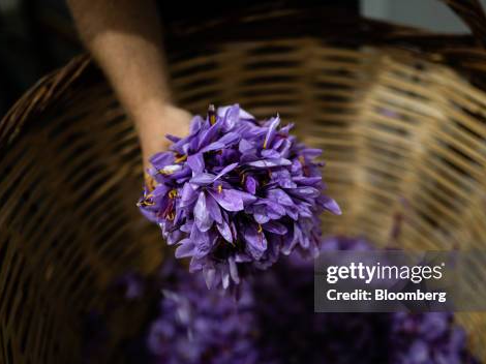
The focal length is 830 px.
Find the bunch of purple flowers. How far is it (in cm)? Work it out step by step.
Location: (236, 195)
Endpoints: (145, 191), (335, 202)
Span in the image = sqrt((335 - 145)^2 + (202 - 191)^2) = 190 px
True span ≈ 16.4 cm
Distance = focal length * true span / span in the image = 830 * 16.4 / 190 = 71.6 cm
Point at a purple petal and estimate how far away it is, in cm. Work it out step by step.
Location: (270, 162)
Endpoints: (248, 163), (290, 161)
Span in the image = sqrt((290 - 248)^2 + (163 - 161)^2) = 42 px
True span ≈ 3.5 cm
Distance = focal length * true span / span in the image = 830 * 3.5 / 42 = 69.2 cm
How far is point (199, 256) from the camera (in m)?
0.72
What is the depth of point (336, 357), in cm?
95.6
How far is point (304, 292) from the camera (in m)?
1.01
